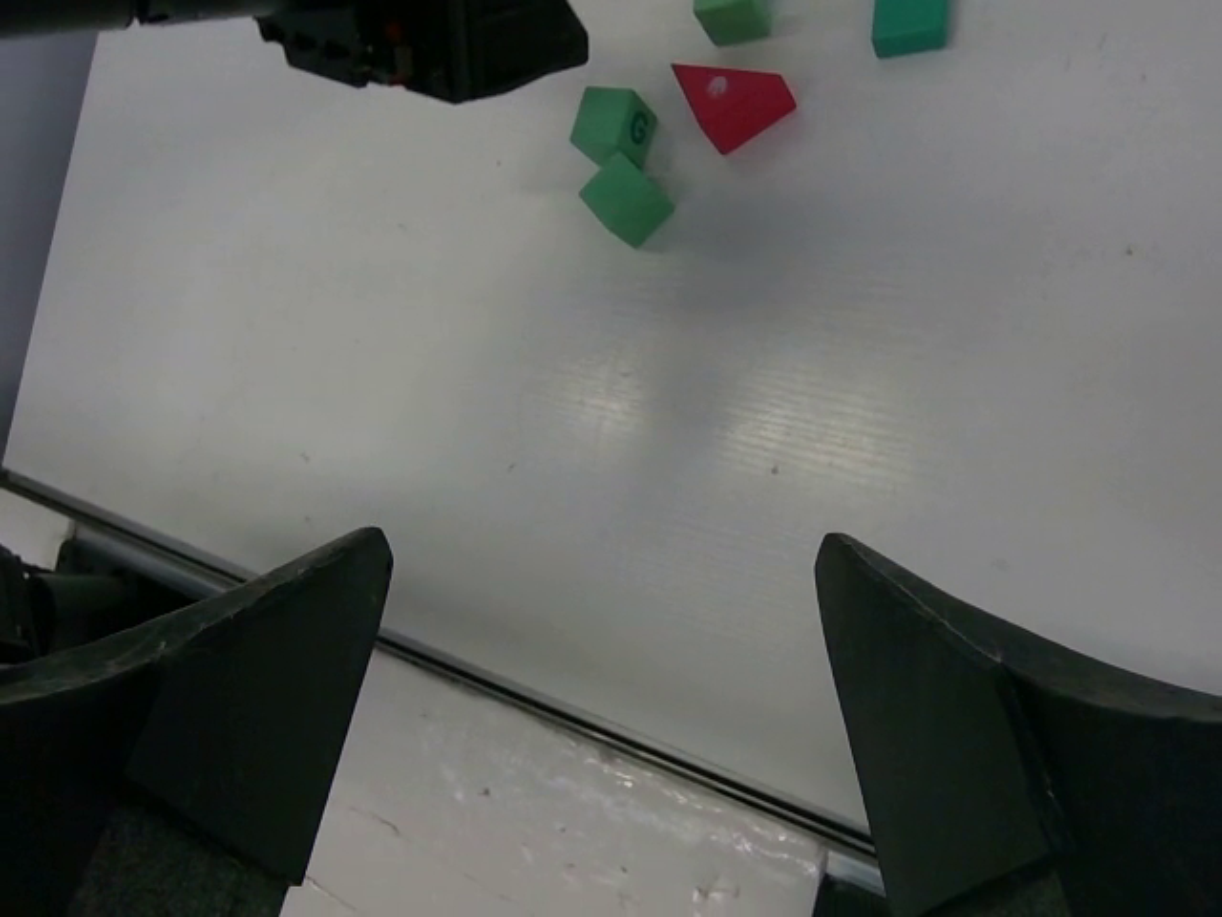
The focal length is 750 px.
**Question:** Relative to the plain green cube near x=625, y=199, which way is the small green cube near x=909, y=29 in the photo: right or left?
**Answer:** right

**Question:** With the gripper fingers opening to 2 cm, is the plain green cube near x=625, y=199 narrow enough to fit between them? Reply YES or NO.
**Answer:** NO

**Question:** Which way, up or down in the image, would the small green cube near x=909, y=29 have to slide to end up at the plain green cube near x=625, y=199?
**Answer:** down

